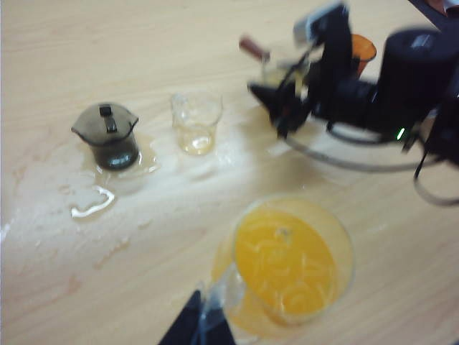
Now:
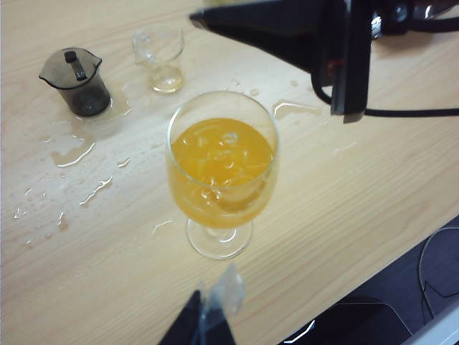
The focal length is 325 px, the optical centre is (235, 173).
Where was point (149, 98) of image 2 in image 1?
[176, 158]
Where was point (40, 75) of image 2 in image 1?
[73, 128]
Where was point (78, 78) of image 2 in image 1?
[108, 131]
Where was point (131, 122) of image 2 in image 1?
[156, 181]
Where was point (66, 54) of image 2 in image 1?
[101, 108]
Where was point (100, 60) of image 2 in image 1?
[136, 118]
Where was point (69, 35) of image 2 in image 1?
[102, 85]
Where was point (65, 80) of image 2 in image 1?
[96, 133]
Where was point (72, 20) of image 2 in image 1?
[107, 70]
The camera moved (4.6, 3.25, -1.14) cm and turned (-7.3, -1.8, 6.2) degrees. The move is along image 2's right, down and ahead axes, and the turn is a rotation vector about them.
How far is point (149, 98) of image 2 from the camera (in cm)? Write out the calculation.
Same point in image 1: (176, 158)
Lens distortion: small
With the camera's turn undone = (176, 158) rotated by (7.3, 1.8, -6.2) degrees = (182, 122)
Disparity in x = 182 − 149 = 33 px
Pixels from centre = 182 − 235 = -53 px
Depth = (focal length × move right − pixels from centre × move ahead) ÷ disparity = (325 × 4.6 − (-53) × (-1.14)) ÷ 33 = (1495 − 60.42) ÷ 33 = 1434.58 ÷ 33 = 43.5 cm
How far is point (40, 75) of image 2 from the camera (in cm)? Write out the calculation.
Same point in image 1: (73, 128)
Lens distortion: small
With the camera's turn undone = (73, 128) rotated by (7.3, 1.8, -6.2) degrees = (76, 104)
Disparity in x = 76 − 40 = 36 px
Pixels from centre = 76 − 235 = -159 px
Depth = (focal length × move right − pixels from centre × move ahead) ÷ disparity = (325 × 4.6 − (-159) × (-1.14)) ÷ 36 = (1495 − 181.26) ÷ 36 = 1313.74 ÷ 36 = 36.5 cm
